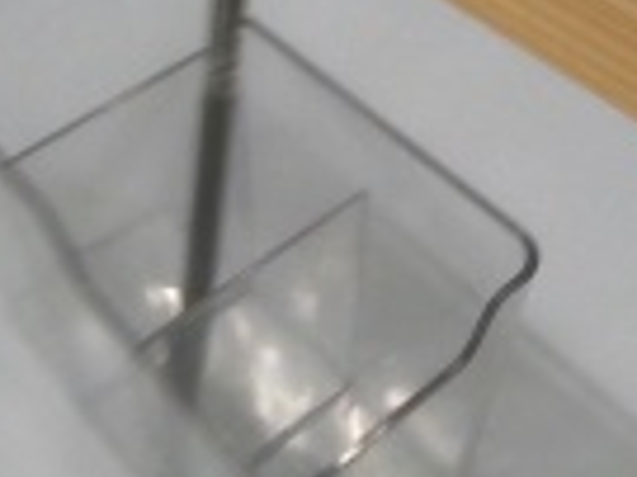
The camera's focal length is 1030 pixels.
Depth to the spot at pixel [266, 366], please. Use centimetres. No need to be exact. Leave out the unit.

22

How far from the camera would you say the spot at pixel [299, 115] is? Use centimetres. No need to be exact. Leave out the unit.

21

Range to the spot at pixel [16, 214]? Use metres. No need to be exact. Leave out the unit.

0.20

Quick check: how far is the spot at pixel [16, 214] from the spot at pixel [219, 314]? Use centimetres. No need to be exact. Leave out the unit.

4

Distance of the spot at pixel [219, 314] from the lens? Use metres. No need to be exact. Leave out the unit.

0.21

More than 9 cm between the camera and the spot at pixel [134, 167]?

Yes

